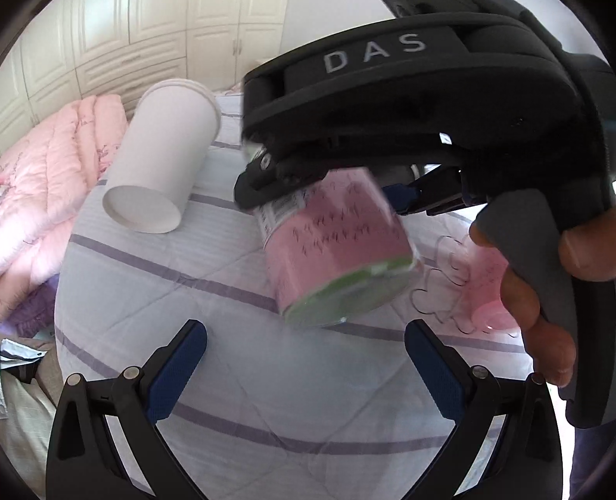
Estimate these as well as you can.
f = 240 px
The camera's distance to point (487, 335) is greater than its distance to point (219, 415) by 0.048 m.
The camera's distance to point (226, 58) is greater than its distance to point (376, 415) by 1.187 m.
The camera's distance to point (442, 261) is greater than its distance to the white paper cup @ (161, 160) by 0.061 m.
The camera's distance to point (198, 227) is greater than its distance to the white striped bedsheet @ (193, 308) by 0.027 m.
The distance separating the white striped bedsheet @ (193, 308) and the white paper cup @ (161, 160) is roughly 0.080 m.
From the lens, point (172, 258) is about 0.125 m away.
